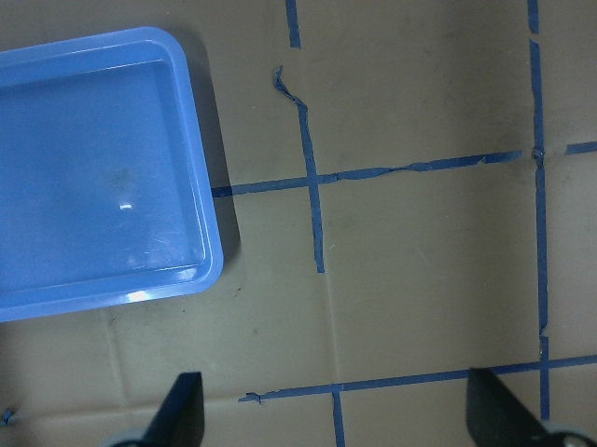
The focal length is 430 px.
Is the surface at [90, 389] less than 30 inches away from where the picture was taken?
Yes.
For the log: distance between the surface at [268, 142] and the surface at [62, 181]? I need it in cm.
Estimated: 22.4 centimeters.
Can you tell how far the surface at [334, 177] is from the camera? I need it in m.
Estimated at 0.457 meters.
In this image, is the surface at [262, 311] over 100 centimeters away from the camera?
No.
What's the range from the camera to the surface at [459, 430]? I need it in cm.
50.5 centimeters.
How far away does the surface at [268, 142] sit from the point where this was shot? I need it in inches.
Around 17.8 inches.
